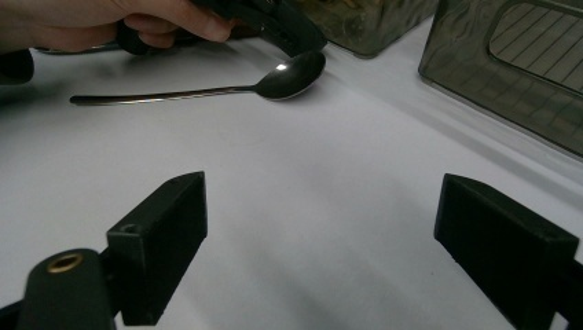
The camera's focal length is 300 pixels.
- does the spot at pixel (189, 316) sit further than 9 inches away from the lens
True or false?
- False
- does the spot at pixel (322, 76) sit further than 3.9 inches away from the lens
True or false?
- True
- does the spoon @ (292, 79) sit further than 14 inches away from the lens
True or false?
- False
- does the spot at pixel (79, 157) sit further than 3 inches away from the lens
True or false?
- True
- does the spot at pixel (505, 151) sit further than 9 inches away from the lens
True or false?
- False
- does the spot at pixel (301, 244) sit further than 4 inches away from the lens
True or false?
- True
